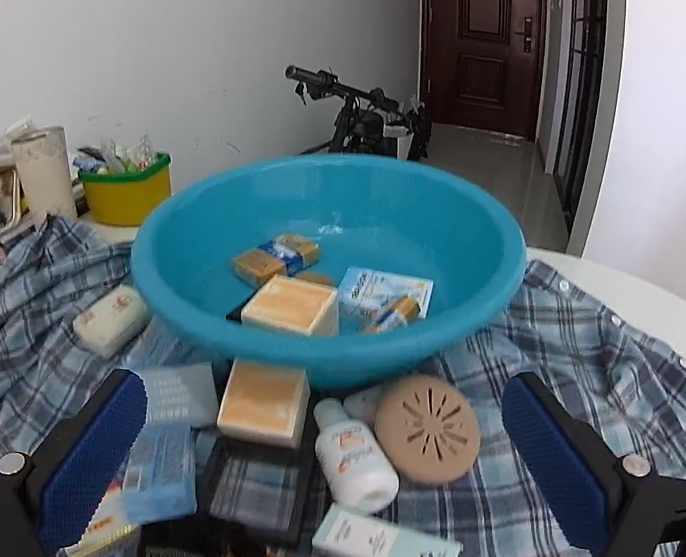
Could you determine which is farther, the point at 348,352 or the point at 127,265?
the point at 127,265

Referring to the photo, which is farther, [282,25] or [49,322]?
[282,25]

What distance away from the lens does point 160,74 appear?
3.072ft

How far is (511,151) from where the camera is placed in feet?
11.42

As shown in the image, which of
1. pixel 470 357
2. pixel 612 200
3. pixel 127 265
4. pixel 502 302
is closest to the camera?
pixel 502 302

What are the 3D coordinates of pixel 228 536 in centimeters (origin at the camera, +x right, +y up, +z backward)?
(-6.0, -14.2, -19.2)

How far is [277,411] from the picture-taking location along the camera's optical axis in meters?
0.26

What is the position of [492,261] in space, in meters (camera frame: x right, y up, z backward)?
(0.127, 0.013, -0.341)

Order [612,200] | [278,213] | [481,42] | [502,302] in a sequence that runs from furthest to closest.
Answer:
1. [481,42]
2. [612,200]
3. [278,213]
4. [502,302]

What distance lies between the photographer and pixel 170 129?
104.1 centimetres

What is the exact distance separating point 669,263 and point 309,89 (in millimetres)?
1515

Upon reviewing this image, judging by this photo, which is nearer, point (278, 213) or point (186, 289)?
point (186, 289)

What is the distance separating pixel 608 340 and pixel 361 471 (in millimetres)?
277

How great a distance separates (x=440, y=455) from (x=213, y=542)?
151mm

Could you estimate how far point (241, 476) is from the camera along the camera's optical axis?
0.26 meters

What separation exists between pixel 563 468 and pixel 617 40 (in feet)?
5.40

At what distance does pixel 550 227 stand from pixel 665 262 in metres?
0.98

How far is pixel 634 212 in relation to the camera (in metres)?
1.31

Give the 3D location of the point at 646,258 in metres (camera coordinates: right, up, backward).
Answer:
(1.222, 0.056, -1.374)

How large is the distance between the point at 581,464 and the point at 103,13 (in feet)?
3.49

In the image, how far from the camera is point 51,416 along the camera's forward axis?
0.28 metres

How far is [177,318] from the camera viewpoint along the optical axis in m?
0.25

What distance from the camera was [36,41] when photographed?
1.852 feet
